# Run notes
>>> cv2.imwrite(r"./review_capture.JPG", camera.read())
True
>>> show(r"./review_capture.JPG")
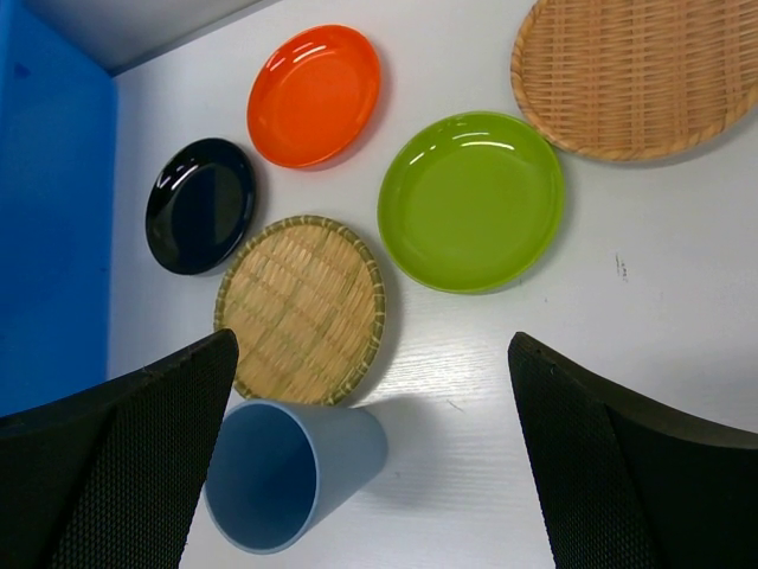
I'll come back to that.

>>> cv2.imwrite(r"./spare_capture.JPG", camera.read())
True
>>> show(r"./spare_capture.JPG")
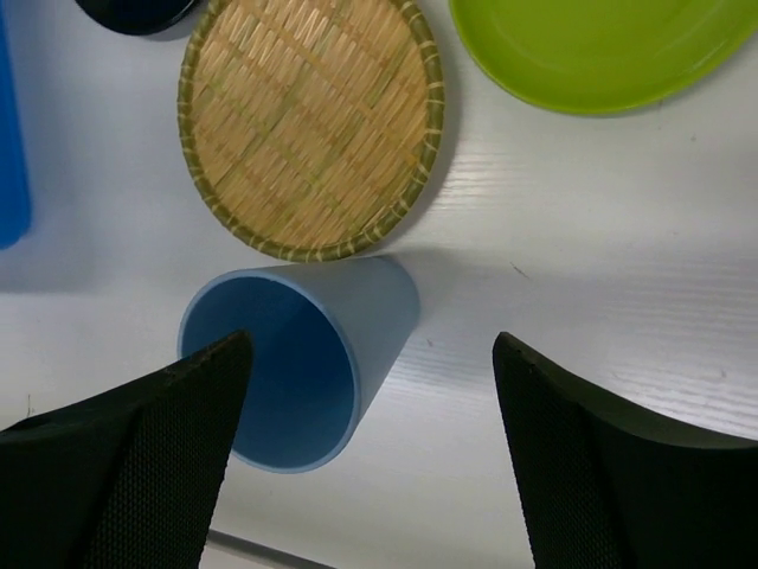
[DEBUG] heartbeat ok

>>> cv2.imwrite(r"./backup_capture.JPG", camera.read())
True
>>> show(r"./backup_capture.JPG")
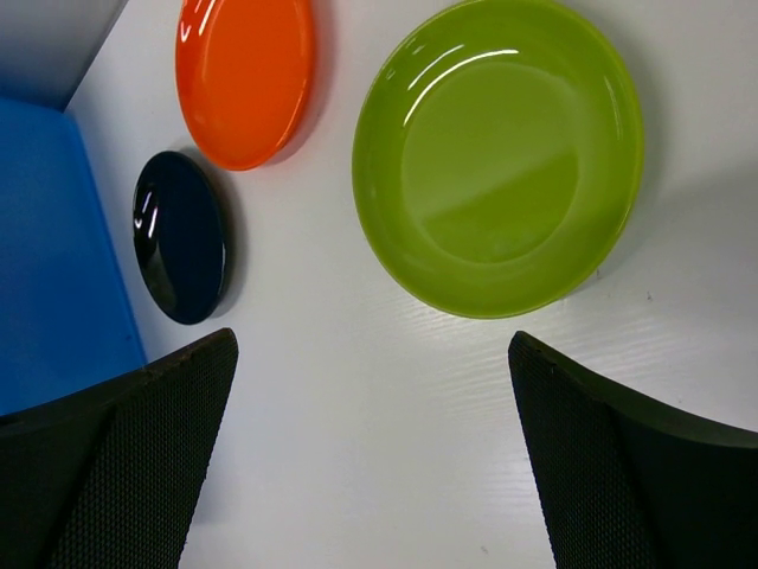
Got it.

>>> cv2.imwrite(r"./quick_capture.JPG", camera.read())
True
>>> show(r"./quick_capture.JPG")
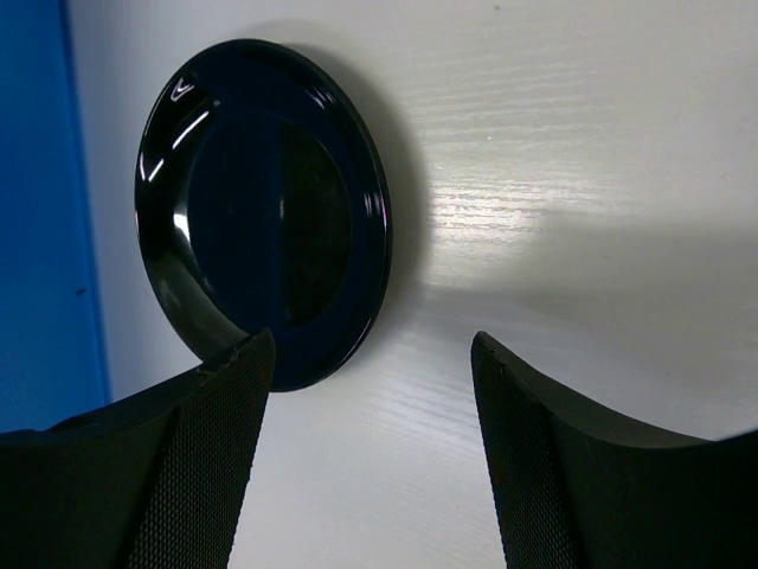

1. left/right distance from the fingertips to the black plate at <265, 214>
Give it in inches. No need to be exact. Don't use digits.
two inches to the left
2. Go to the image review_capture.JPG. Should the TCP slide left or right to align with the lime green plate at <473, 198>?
right
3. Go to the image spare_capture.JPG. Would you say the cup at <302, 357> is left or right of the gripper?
left
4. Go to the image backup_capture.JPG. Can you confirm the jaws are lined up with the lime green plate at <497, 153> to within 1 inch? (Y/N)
N
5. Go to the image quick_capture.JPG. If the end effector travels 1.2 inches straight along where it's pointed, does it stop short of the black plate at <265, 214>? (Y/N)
Y
